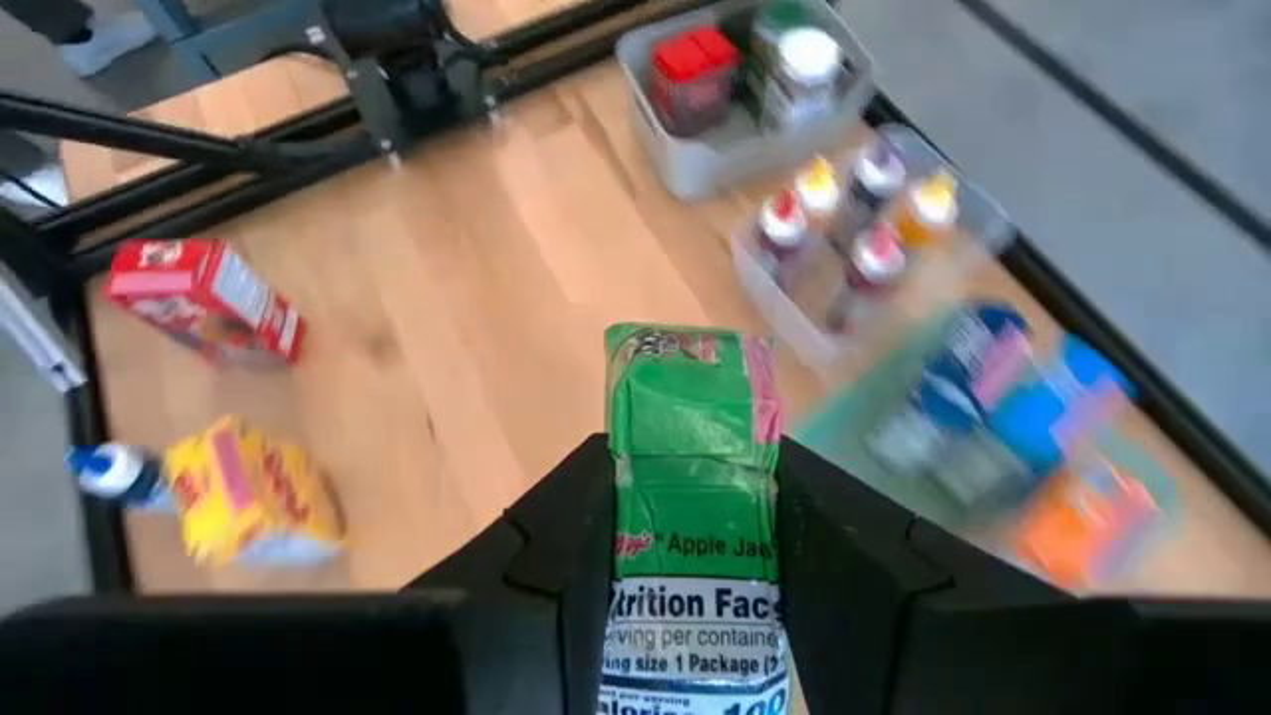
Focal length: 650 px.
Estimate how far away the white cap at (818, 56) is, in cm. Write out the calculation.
Real size ≈ 4.7 cm
Edges: (781, 56), (841, 56)
Apparent size = 841 - 781 = 60 px
Depth = focal length · real size / apparent size = 650 · 4.7 / 60 = 50.9 cm
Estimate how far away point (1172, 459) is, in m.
0.464
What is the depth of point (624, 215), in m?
0.582
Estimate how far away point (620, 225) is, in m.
0.578
